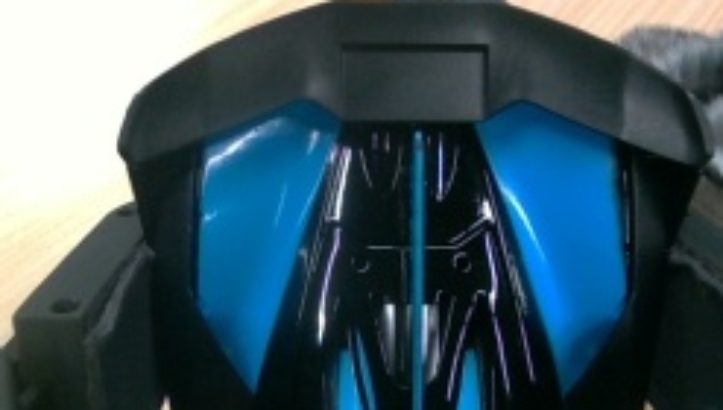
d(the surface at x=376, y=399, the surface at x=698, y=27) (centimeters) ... 34.3
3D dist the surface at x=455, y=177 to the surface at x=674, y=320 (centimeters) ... 3.0
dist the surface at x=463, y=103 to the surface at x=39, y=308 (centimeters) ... 5.0
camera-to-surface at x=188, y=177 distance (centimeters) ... 7.2
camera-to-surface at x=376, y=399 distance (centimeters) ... 7.1
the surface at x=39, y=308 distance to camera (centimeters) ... 6.5
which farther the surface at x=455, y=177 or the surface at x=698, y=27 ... surface at x=698, y=27
